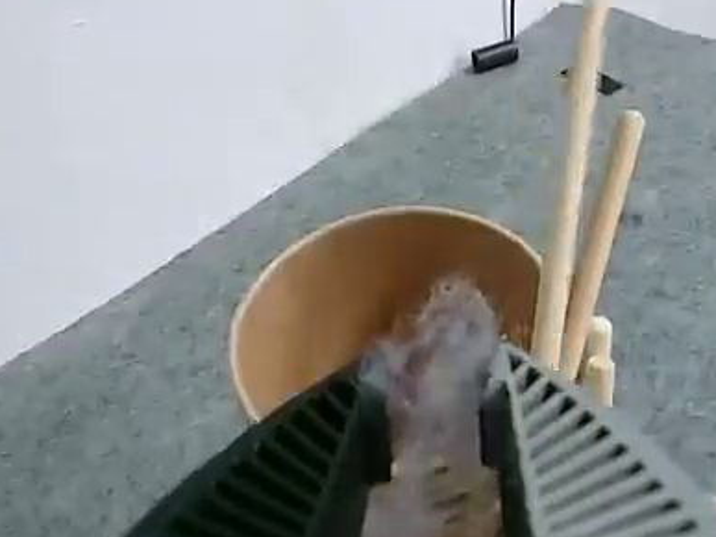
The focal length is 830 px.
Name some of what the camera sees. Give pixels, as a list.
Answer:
- round brown paper cup (308, 310)

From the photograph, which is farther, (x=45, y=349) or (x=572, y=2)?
(x=572, y=2)

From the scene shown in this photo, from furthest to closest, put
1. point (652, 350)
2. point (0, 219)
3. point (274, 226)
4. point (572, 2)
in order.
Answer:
point (572, 2) → point (274, 226) → point (0, 219) → point (652, 350)

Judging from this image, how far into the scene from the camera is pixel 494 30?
0.649 meters

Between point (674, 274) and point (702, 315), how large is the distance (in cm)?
3.3

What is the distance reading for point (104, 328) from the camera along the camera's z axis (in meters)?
0.487

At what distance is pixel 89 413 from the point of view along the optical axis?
1.440ft

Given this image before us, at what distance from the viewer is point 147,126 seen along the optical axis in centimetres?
48.2

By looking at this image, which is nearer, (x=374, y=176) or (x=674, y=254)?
(x=674, y=254)

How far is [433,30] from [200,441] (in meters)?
0.348

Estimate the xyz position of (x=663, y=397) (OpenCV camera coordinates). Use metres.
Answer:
(0.137, 0.058, 0.366)

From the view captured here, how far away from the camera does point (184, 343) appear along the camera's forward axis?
1.525 feet

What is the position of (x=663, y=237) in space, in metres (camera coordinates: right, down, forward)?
(0.169, -0.017, 0.449)

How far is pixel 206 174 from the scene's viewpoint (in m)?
0.520

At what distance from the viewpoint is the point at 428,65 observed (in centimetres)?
61.3

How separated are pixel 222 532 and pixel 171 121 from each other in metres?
0.422

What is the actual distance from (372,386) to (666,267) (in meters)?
0.345

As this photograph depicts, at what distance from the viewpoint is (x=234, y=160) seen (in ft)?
1.734
